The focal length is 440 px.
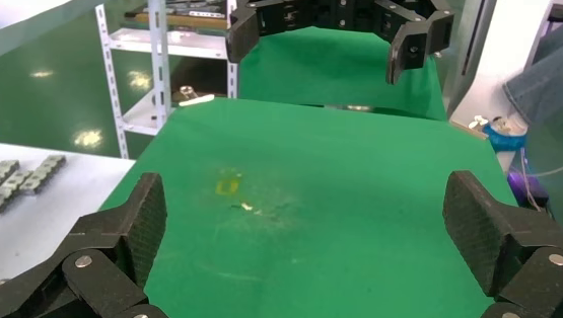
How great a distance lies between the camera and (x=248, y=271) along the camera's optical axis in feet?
1.674

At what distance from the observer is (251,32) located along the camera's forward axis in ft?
1.021

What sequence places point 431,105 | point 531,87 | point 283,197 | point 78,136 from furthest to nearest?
point 78,136 > point 531,87 > point 431,105 > point 283,197

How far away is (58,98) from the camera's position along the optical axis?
8.000 ft

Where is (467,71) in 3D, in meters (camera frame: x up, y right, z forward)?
(0.346, 0.729, 1.744)

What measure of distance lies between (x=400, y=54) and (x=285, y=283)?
12.17 inches

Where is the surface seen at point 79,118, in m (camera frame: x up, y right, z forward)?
(0.209, -1.053, 2.270)

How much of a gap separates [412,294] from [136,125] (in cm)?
130.8

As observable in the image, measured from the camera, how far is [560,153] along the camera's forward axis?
2326 millimetres

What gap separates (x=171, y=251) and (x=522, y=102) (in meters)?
1.555

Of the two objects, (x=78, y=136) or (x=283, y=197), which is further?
(x=78, y=136)

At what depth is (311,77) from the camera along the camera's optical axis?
132.3 cm

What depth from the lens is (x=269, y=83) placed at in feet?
4.416

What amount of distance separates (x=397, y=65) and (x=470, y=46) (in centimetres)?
161.1

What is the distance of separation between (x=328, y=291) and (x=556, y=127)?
2623 mm

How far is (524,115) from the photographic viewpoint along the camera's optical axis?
1.672m

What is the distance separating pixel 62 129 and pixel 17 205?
1.590 meters

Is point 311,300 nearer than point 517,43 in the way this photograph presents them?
Yes

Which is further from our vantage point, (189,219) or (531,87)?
(531,87)

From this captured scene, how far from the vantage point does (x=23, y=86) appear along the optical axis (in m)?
2.542

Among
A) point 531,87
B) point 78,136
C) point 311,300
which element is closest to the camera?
point 311,300

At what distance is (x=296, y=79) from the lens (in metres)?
1.331

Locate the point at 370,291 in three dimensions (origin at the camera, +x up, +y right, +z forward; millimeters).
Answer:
(-149, 100, 497)
